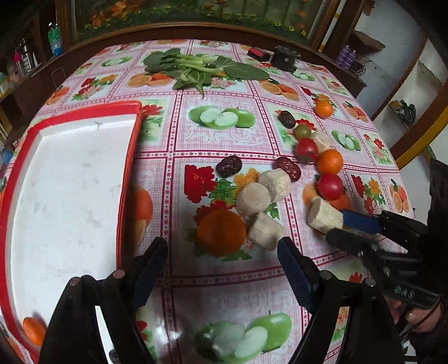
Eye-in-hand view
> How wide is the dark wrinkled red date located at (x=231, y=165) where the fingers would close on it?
About 2.5cm across.
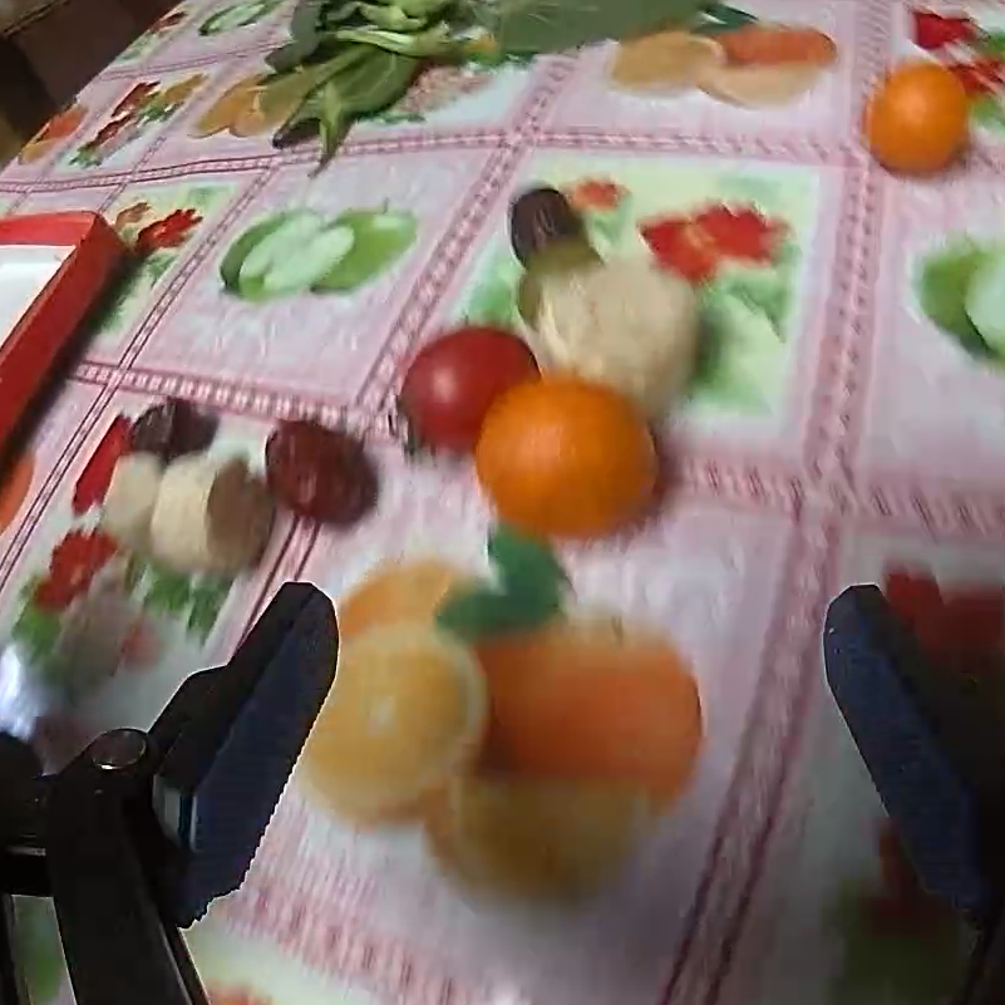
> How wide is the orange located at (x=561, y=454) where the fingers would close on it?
About 3.6cm across.
